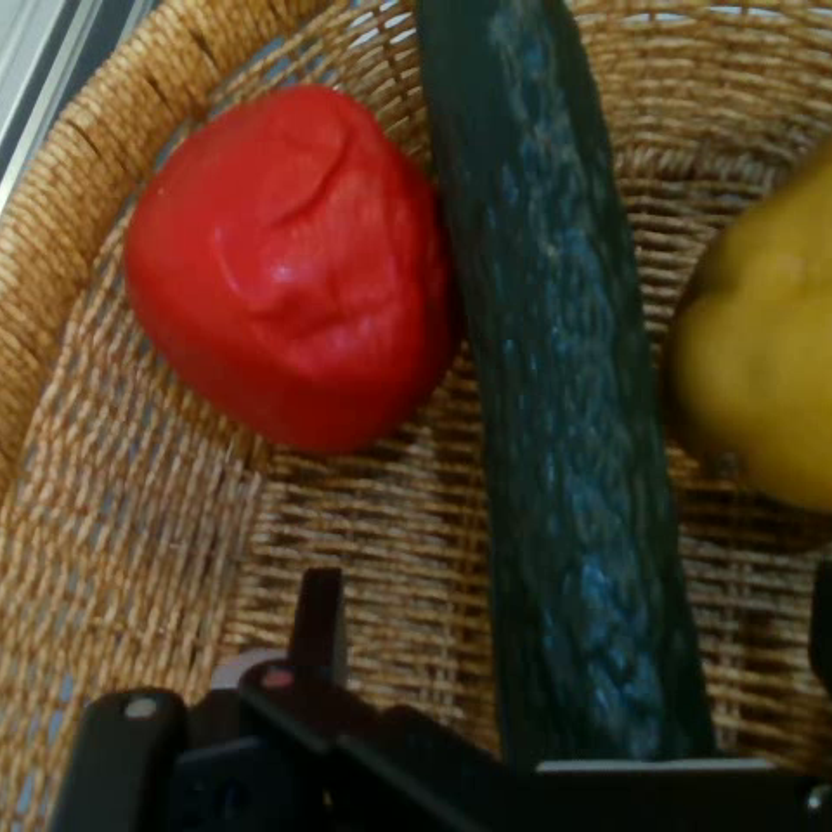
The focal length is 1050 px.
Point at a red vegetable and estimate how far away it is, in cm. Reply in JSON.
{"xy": [292, 286], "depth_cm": 20.4}
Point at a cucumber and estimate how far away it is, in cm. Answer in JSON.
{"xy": [595, 637], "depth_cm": 17.3}
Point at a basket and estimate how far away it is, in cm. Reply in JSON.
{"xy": [87, 536], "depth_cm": 23.3}
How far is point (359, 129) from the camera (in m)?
0.214
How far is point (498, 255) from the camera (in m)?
0.194
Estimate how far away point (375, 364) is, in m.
0.211
